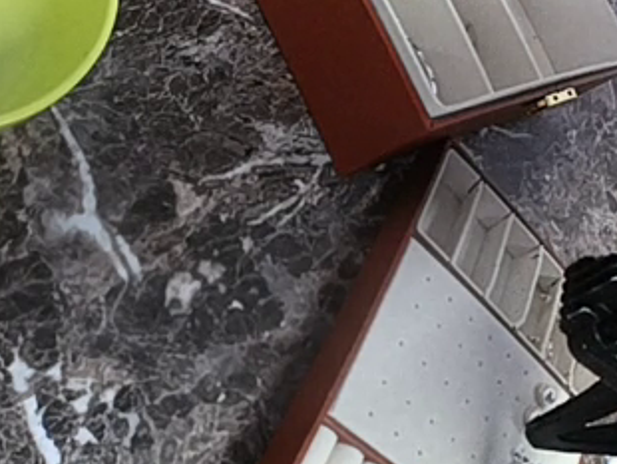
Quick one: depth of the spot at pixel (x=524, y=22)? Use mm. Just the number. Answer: 435
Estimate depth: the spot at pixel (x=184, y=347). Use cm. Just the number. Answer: 23.8
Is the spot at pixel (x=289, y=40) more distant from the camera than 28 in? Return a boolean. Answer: false
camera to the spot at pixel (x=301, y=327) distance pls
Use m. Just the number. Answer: 0.269
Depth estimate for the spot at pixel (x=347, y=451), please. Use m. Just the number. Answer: 0.239
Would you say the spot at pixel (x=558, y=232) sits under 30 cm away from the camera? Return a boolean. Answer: false
